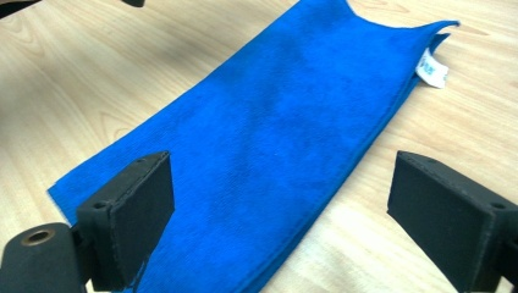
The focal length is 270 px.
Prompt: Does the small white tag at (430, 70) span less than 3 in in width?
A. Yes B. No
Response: A

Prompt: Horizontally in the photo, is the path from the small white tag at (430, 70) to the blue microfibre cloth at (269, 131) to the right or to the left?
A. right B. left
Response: B

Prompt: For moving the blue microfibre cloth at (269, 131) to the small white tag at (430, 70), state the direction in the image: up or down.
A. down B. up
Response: B

